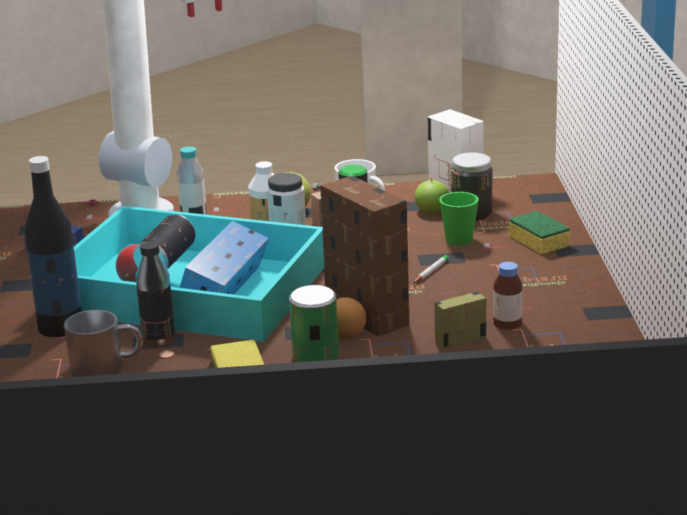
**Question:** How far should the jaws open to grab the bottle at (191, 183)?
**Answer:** approx. 5 centimeters

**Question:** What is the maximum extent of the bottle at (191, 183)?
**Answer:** approx. 13 centimeters

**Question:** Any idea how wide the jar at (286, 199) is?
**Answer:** approx. 7 centimeters

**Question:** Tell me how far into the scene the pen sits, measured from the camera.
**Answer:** approx. 263 centimeters

